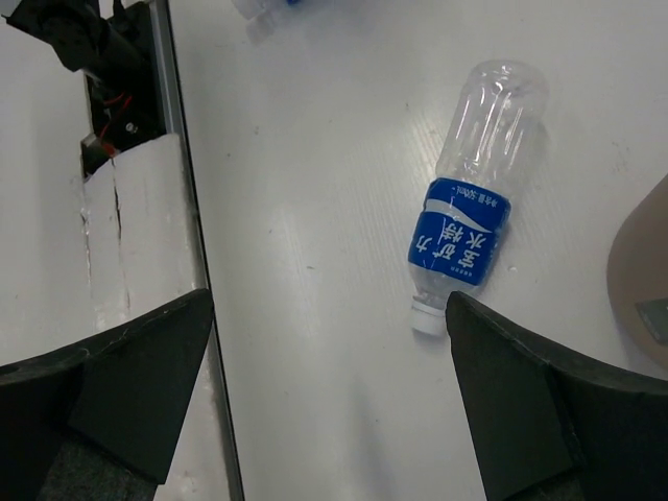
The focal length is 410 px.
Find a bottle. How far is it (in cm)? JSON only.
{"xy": [467, 206], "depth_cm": 29.0}
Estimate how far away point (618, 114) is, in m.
0.330
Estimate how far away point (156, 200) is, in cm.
45.2
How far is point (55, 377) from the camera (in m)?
0.072
